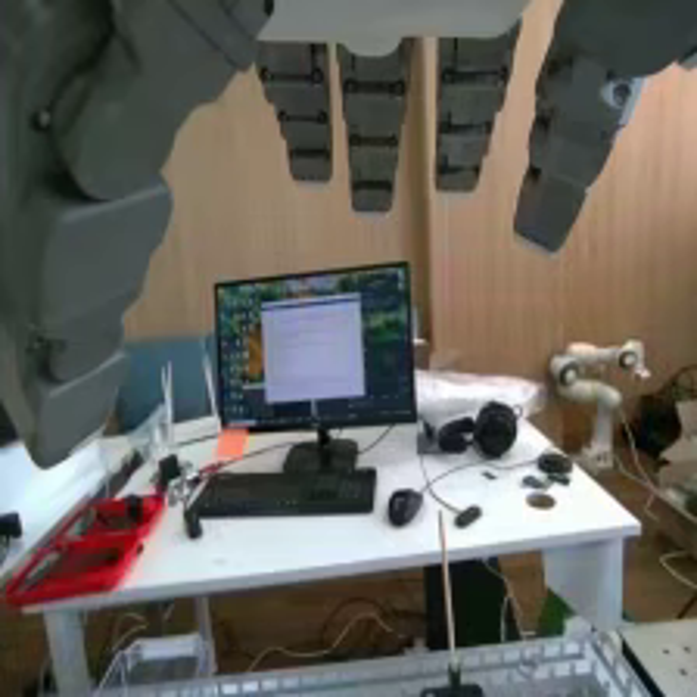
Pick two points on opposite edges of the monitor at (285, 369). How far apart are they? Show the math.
True size ≈ 53.9 cm
Opposite edges: (218, 374), (410, 361)
Size in the image = √((410 - 218)² + (374 - 361)²) = 192 px
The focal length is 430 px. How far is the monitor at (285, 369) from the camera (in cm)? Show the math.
Depth = focal length · true size / size in the image = 430 · 53.9 / 192 = 120.7 cm
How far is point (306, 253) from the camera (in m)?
2.71
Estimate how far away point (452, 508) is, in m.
0.94
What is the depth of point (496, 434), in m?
1.11
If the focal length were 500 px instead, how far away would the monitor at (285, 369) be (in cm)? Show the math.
Depth = focal length · true size / size in the image = 500 · 53.9 / 192 = 140.4 cm
